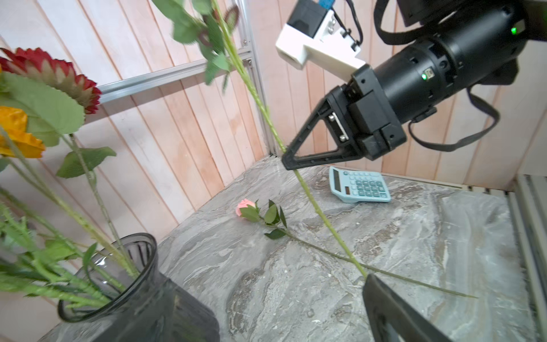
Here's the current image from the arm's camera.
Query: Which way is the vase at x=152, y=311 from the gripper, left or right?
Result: Left for the vase at x=152, y=311.
